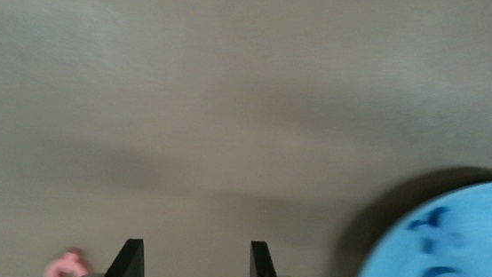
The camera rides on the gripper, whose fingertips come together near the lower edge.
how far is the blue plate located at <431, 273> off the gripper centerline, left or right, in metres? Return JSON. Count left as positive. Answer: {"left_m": -0.171}
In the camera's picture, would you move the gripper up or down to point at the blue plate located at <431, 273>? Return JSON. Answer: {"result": "down"}
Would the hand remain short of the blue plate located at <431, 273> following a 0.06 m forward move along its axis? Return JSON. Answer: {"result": true}
